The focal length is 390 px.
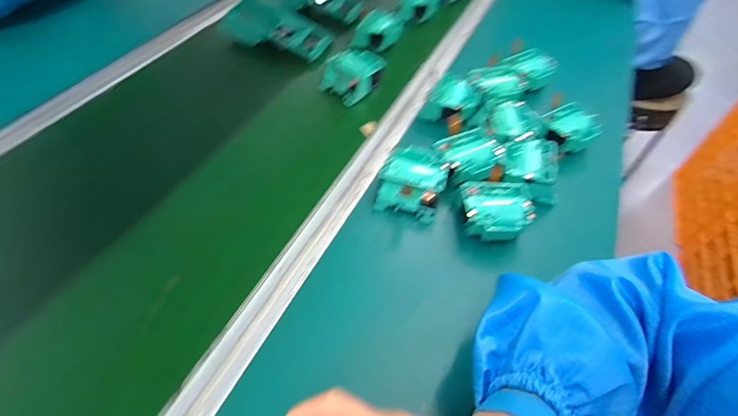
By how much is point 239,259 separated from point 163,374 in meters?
0.264

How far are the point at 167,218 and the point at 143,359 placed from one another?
0.273 m

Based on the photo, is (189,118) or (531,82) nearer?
(531,82)

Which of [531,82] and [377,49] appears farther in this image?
[377,49]

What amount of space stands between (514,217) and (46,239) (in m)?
0.734

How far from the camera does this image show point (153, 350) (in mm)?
741

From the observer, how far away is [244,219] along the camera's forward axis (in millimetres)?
893

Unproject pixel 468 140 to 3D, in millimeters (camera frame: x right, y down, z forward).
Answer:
(134, -90, 526)

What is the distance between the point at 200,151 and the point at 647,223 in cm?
175.0

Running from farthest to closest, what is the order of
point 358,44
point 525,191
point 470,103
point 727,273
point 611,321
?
point 727,273, point 358,44, point 470,103, point 525,191, point 611,321

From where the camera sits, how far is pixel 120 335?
2.323ft

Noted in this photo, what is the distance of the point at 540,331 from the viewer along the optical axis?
262 millimetres

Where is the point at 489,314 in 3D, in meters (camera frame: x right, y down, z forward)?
(0.091, 0.080, 0.296)

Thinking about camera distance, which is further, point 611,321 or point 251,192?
point 251,192

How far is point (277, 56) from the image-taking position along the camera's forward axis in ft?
2.546

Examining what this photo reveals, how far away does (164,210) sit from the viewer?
814 millimetres

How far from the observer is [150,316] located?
0.758m

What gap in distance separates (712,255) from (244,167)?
1342mm

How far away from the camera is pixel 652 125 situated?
43.35 inches

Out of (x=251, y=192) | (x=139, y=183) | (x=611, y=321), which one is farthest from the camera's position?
(x=251, y=192)

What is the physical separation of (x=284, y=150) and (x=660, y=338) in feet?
2.489

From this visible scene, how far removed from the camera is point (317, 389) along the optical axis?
41.8cm

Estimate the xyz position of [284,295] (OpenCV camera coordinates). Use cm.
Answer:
(-8.7, 9.1, 40.6)
